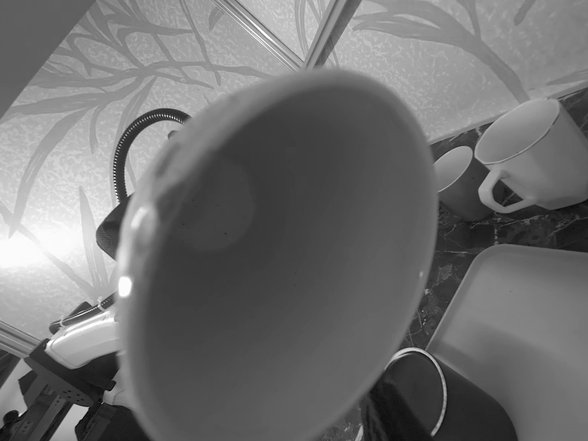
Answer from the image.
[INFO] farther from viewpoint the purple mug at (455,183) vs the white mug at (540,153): the purple mug
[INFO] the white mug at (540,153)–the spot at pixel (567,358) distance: 0.187 metres
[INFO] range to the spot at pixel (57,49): 0.658 metres
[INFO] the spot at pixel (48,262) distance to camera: 0.673 metres
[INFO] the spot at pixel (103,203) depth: 0.696 metres
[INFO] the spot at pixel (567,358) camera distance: 0.223 metres
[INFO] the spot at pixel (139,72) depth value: 0.701 metres
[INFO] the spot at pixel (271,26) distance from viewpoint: 0.730 metres
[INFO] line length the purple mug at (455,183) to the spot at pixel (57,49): 0.973 metres
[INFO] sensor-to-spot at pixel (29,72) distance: 0.627 metres
